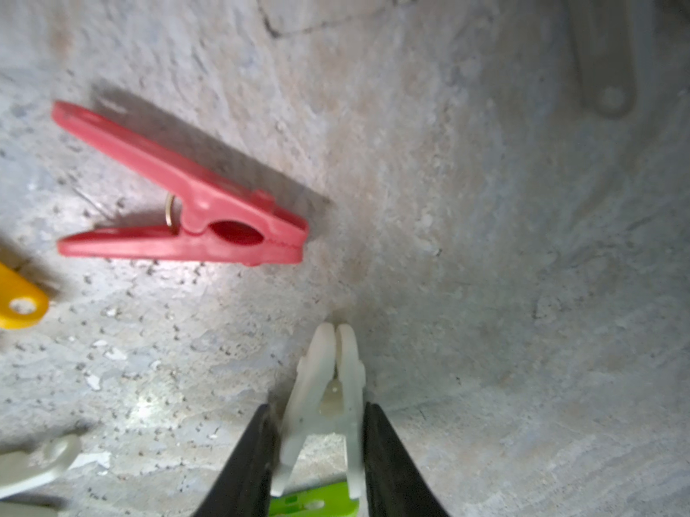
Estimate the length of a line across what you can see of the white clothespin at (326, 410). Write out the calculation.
True span ~ 2.3 cm
Opposite edges: (285, 409), (363, 411)
Span in the image = sqrt((363 - 285)**2 + (411 - 409)**2) = 78 px
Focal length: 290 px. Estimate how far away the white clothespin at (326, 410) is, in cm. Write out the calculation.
Depth = focal length * true span / span in the image = 290 * 2.3 / 78 = 8.6 cm
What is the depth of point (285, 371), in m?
0.094
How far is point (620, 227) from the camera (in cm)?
8.5
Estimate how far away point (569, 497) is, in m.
0.127
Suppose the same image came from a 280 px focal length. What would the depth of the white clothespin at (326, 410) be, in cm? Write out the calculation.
Depth = focal length * true span / span in the image = 280 * 2.3 / 78 = 8.3 cm
